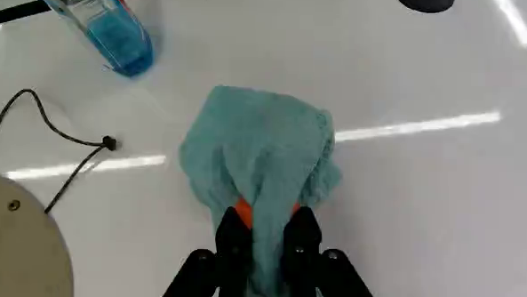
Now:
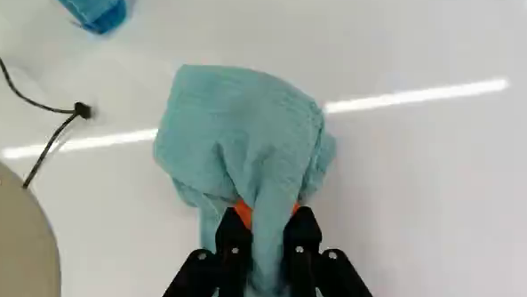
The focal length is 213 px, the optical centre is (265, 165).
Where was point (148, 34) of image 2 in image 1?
[171, 76]
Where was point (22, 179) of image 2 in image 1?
[44, 205]
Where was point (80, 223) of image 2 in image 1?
[98, 249]
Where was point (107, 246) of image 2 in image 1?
[124, 272]
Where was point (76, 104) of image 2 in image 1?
[104, 138]
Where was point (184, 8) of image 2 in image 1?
[203, 55]
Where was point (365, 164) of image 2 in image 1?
[371, 189]
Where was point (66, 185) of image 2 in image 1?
[88, 211]
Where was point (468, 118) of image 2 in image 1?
[465, 146]
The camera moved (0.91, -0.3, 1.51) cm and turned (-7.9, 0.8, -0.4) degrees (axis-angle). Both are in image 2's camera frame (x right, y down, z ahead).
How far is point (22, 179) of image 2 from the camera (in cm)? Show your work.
Match in image 1: (44, 205)
Lens distortion: too large to triangulate
Depth ≈ 22.3 cm
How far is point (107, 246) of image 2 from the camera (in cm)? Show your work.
Match in image 1: (124, 272)
Lens distortion: small
Corrected for the turn = (124, 272) rotated by (7.9, -0.8, 0.4) degrees = (127, 237)
Parallax in x = 127 - 107 = 20 px
Pixels from centre = 127 - 265 = -138 px
Depth = (focal length × move right - pixels from centre × move ahead) / parallax = (213 × 0.91 - (-138) × 1.51) / 20 = (193.83 - (-208.38)) / 20 = 402.21 / 20 = 20.1 cm
